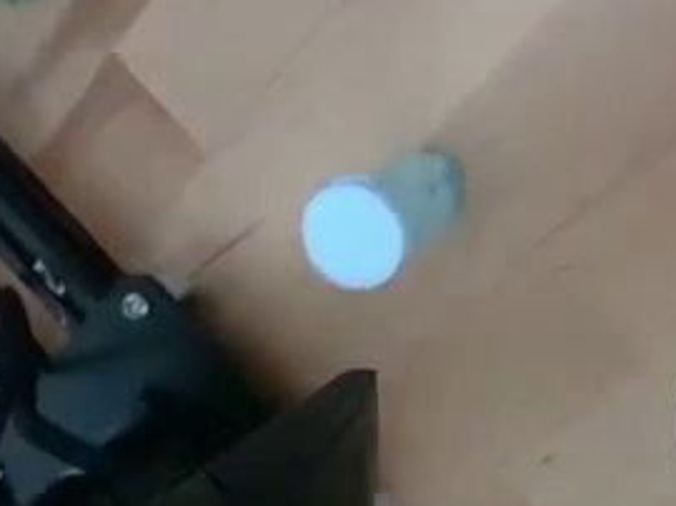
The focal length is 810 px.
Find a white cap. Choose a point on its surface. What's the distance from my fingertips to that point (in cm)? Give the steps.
Where the fingertips would meet: at (528, 411), depth ~ 11.0 cm
White cap: at (354, 234), depth ~ 19.2 cm
Ahead = object depth - fingertip depth = 19.2 - 11.0 = 8.2 cm
Right of the fingertips ~ -3.4 cm
Down from the fingertips ~ -2.8 cm
Total distance = sqrt(ahead**2 + right**2 + down**2) = sqrt(8.2**2 + (-3.4)**2 + (-2.8)**2) = 9.3 cm
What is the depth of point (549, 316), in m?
0.254
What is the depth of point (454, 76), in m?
0.240
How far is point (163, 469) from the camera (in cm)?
24.4
